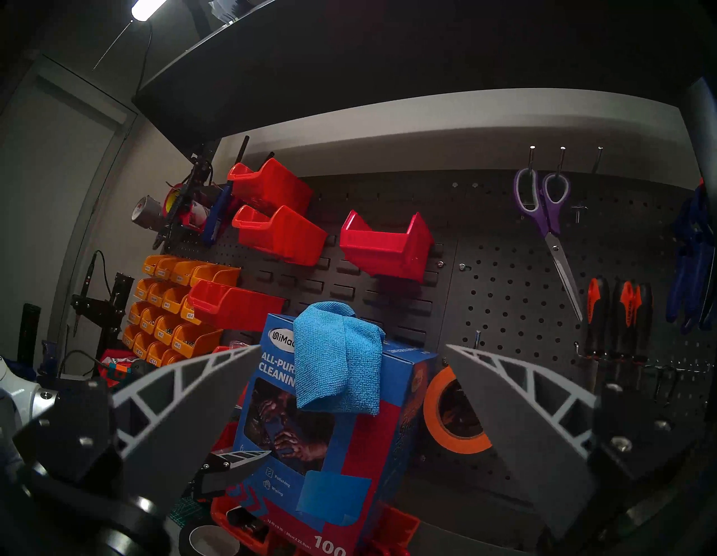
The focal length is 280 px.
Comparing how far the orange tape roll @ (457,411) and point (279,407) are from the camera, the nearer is point (279,407).
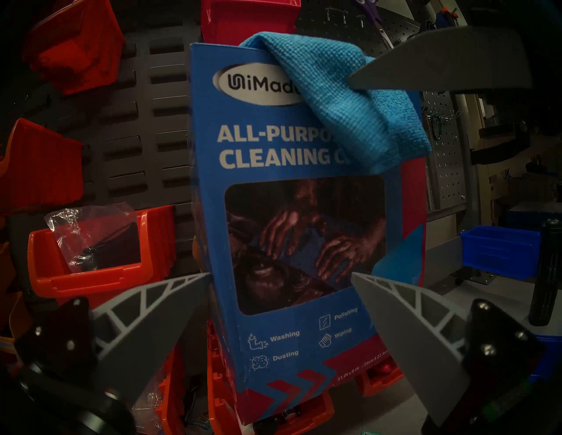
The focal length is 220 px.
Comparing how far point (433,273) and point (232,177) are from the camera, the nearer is point (232,177).
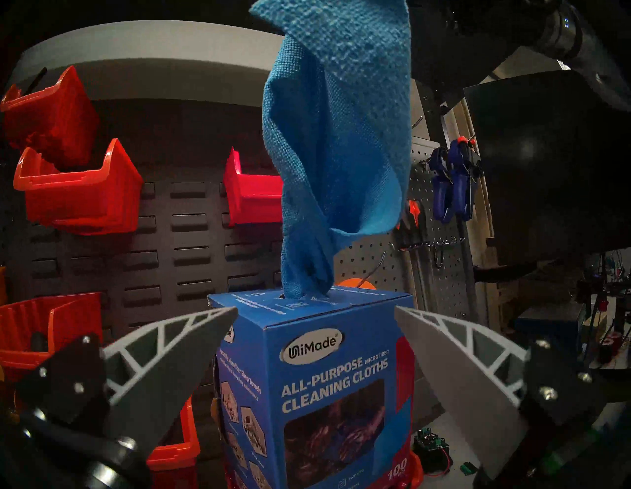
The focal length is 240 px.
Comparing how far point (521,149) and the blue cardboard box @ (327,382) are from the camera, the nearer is the blue cardboard box @ (327,382).
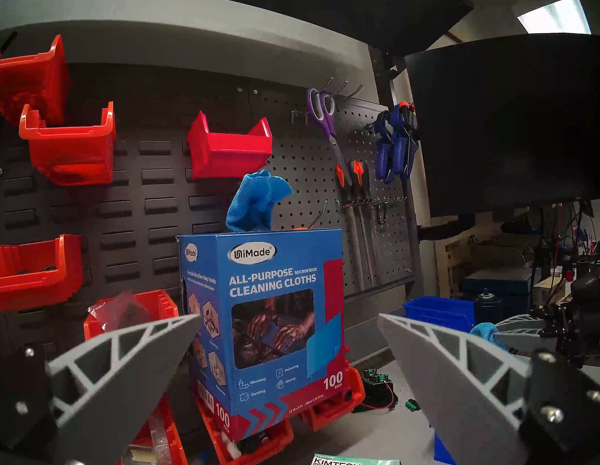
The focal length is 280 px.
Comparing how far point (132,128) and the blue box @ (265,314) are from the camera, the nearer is the blue box @ (265,314).
